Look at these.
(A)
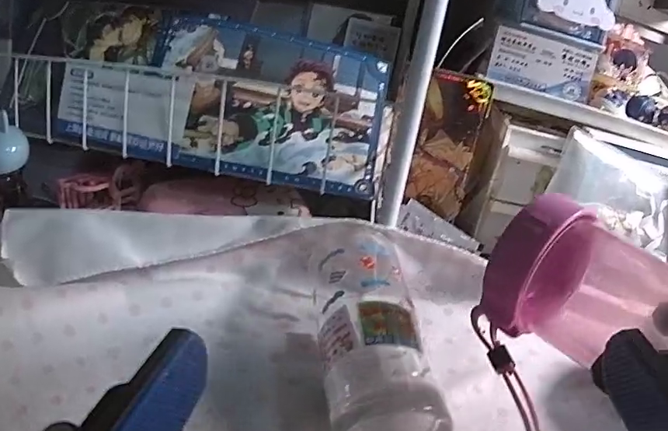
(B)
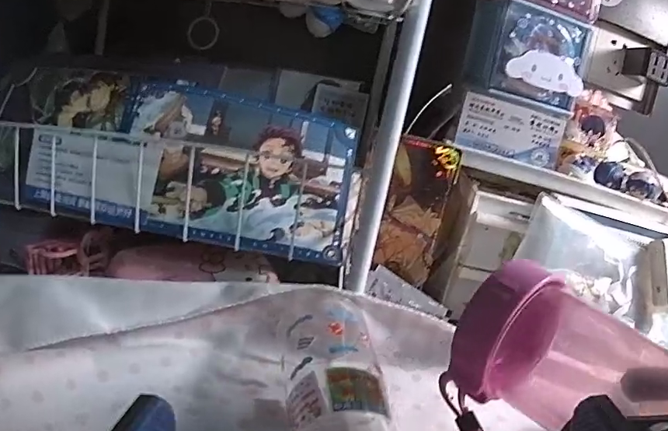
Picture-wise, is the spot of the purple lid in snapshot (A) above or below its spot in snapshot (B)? Above.
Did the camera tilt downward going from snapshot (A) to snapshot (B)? No.
